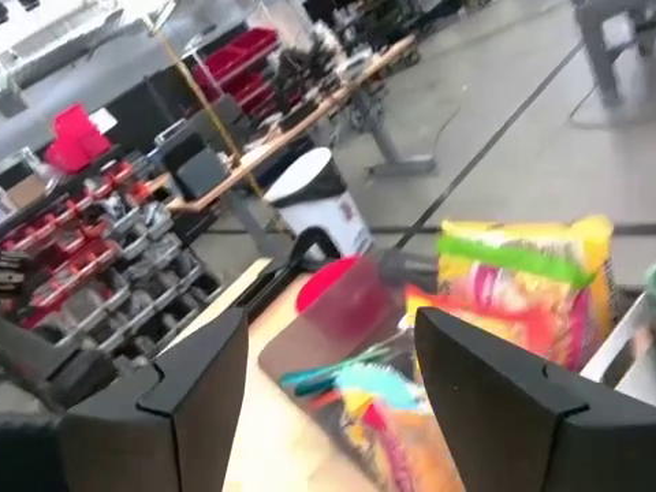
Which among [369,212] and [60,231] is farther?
[369,212]

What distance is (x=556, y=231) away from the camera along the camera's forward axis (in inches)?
11.81

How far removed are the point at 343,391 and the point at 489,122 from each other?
314.9 centimetres

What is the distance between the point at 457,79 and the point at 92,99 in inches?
147.46

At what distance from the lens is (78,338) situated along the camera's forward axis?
2.021m

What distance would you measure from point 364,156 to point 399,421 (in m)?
3.730

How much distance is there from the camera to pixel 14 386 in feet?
7.500

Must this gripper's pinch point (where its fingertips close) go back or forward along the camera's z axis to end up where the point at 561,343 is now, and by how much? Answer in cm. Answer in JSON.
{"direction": "forward", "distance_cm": 16.8}

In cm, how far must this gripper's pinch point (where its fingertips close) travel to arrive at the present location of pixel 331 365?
38.2

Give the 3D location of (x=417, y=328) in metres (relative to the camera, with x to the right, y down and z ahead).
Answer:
(0.021, 0.020, 0.107)

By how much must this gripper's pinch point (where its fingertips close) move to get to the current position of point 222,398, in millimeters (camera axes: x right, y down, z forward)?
(-20, 8, -31)

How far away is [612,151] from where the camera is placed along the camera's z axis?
2.105 meters

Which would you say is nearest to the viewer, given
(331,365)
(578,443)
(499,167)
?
(578,443)

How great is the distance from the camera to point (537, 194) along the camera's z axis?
84.60 inches

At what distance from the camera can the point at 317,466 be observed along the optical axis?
417mm

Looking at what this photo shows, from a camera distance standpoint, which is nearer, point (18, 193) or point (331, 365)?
point (331, 365)

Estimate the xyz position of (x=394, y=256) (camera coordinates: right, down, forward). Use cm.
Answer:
(7.7, 1.2, 53.4)

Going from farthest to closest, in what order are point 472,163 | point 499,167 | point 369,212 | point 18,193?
point 369,212, point 472,163, point 499,167, point 18,193

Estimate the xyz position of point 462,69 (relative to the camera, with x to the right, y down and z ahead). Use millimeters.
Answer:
(1303, -1729, 4446)

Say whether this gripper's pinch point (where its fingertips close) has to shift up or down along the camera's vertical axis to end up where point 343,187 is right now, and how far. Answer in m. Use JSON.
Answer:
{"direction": "up", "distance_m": 0.333}

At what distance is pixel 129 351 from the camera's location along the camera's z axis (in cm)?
217.7

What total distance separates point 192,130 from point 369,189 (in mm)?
1450

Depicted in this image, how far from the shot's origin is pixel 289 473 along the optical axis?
0.427 metres

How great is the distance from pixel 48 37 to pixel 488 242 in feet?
17.470

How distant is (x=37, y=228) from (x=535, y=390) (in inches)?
93.33

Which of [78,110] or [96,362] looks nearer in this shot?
[96,362]

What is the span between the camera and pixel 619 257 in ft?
5.243
